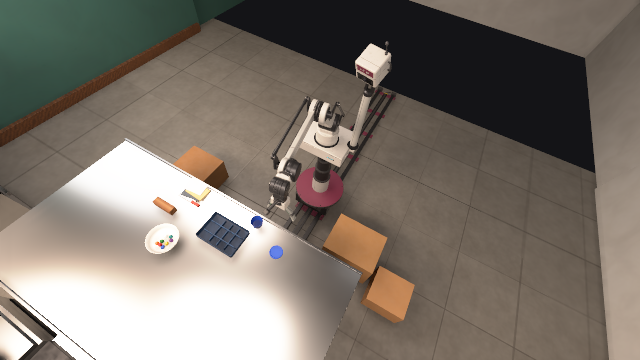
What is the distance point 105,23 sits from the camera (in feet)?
10.513

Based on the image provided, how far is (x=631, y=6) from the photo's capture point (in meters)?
4.345

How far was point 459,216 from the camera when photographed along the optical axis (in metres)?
2.869

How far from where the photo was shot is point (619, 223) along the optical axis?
2.724m

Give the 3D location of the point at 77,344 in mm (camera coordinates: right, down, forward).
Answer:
(-1139, 772, 1240)

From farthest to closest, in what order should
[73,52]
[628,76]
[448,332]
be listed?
1. [628,76]
2. [73,52]
3. [448,332]

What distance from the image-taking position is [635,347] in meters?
2.090

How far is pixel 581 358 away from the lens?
7.258 feet

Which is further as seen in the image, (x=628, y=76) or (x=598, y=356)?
(x=628, y=76)

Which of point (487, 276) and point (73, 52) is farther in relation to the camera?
point (73, 52)

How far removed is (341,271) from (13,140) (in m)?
3.863

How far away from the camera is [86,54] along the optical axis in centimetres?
317.6

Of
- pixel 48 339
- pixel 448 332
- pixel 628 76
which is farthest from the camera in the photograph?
pixel 628 76

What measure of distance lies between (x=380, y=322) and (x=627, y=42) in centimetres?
569.2

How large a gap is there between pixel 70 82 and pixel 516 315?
17.594 feet

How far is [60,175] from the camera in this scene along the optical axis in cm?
271.3

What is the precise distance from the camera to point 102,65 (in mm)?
3379

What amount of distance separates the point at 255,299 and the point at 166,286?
0.482 m

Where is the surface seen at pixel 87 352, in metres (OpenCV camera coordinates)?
(-1.082, 0.803, 1.229)

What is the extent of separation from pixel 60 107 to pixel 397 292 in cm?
424.2

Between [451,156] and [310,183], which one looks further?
[451,156]

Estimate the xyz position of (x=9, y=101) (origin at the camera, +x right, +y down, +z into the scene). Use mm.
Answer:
(-3253, -822, 2766)

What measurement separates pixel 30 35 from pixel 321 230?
355.6 cm
